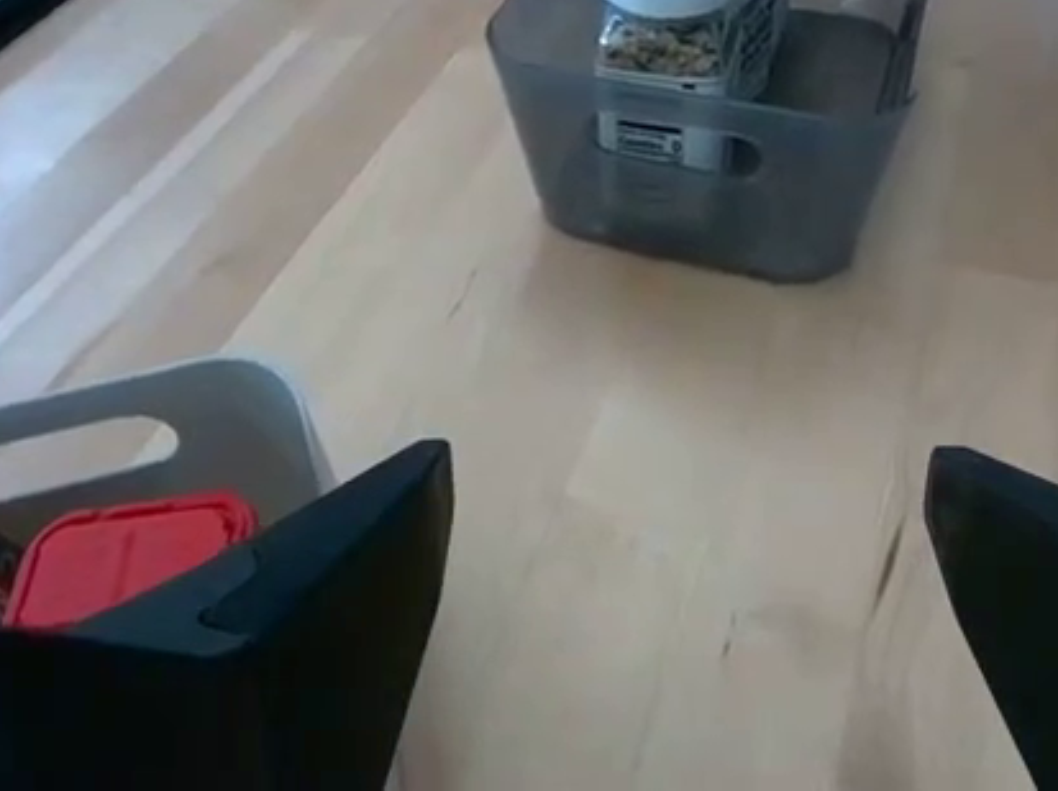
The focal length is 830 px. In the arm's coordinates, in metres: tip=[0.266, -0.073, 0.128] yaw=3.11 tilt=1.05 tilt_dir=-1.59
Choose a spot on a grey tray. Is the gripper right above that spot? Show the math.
Grey tray: pixel (767, 218)
Spot straight below the gripper: (649, 754)
Offset right in the image ≈ 0.044 m
Offset up in the image ≈ 0.154 m
Image right, in the arm's axes = (cos(yaw), sin(yaw)) = (cos(3.11), sin(3.11)) = (-1.000, 0.032)
Image up, in the arm's axes = (-sin(yaw), cos(yaw)) = (-0.032, -1.000)
Move = offset right · image right + offset up · image up = 0.044 · (-1.000, 0.032) + 0.154 · (-0.032, -1.000) = (-0.049, -0.153) m
New position = tip + move = (0.266, -0.073) + (-0.049, -0.153) = (0.217, -0.226) m
Length of the move = √((-0.049)² + (-0.153)²) = 0.161 m
Lined up (within 0.02 m)? 0.161 ≥ 0.02, so no
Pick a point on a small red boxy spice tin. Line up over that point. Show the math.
Small red boxy spice tin: pixel (106, 551)
Spot straight below the gripper: (649, 754)
Offset right in the image ≈ -0.106 m
Offset up in the image ≈ 0.015 m
Image right, in the arm's axes = (cos(yaw), sin(yaw)) = (cos(3.11), sin(3.11)) = (-1.000, 0.032)
Image up, in the arm's axes = (-sin(yaw), cos(yaw)) = (-0.032, -1.000)
Move = offset right · image right + offset up · image up = -0.106 · (-1.000, 0.032) + 0.015 · (-0.032, -1.000) = (0.106, -0.018) m
New position = tip + move = (0.266, -0.073) + (0.106, -0.018) = (0.372, -0.091) m
Length of the move = √(0.106² + (-0.018)²) = 0.108 m
Lined up already (within 0.02 m)? 0.108 ≥ 0.02, so no
